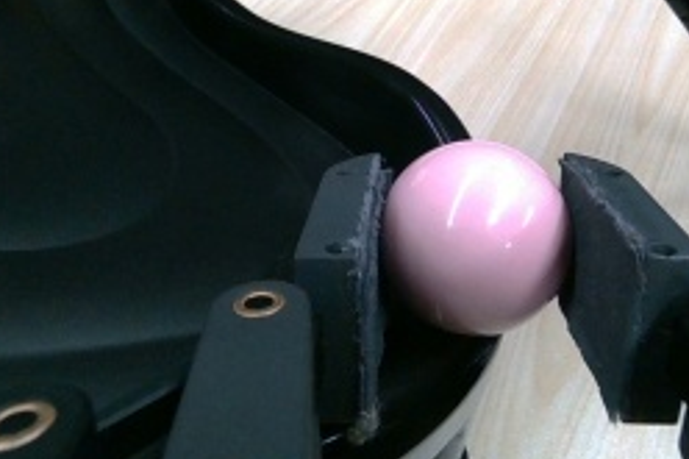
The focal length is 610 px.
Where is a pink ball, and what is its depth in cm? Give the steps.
Position in the image: (476, 235)
Endpoints: (475, 143), (475, 332)
Apparent size = 332 - 143 = 189 px
True size ≈ 2.9 cm
Distance from the camera = focal length · true size / apparent size = 610 · 2.9 / 189 = 9.4 cm
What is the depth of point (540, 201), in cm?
9.2
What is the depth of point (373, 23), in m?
0.363
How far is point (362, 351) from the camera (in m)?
0.074
